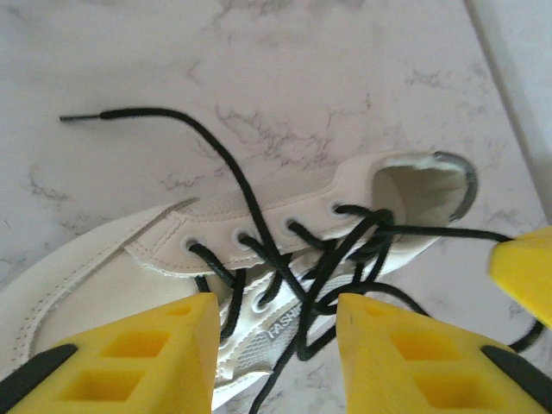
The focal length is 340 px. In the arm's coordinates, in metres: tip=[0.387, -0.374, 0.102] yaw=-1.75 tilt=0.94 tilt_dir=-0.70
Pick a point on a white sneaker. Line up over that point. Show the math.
White sneaker: pixel (103, 285)
Where the gripper would land: (231, 306)
Gap right in the image ≈ -0.041 m
Gap up in the image ≈ 0.006 m
Image right, in the arm's axes = (cos(yaw), sin(yaw)) = (cos(-1.75), sin(-1.75)) = (-0.178, -0.984)
Image up, in the arm's axes = (-sin(yaw), cos(yaw)) = (0.984, -0.178)
Move = gap right × image right + gap up × image up = -0.041 × (-0.178, -0.984) + 0.006 × (0.984, -0.178) = (0.013, 0.039) m
Target = tip + move = (0.387, -0.374) + (0.013, 0.039) = (0.400, -0.335) m
Distance to move = √(0.013² + 0.039²) = 0.041 m
Lined up before moving (within 0.02 m)? 0.041 ≥ 0.02, so no
